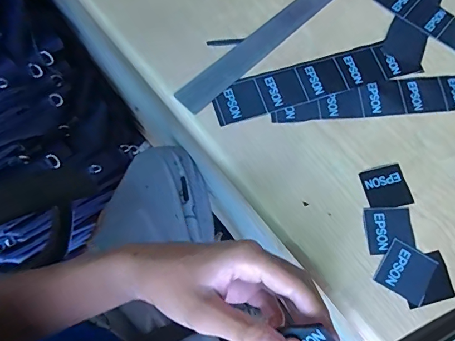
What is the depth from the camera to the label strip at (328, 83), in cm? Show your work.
Edge pixels: (218, 123), (419, 66)
Physical span parallel to the image plane ≈ 19.6 cm
Apparent span = √((419 - 218)² + (123 - 66)²) = 209 px
Focal length ≈ 420 px
Distance from the camera = focal length · physical span / apparent span = 420 · 19.6 / 209 = 39.4 cm
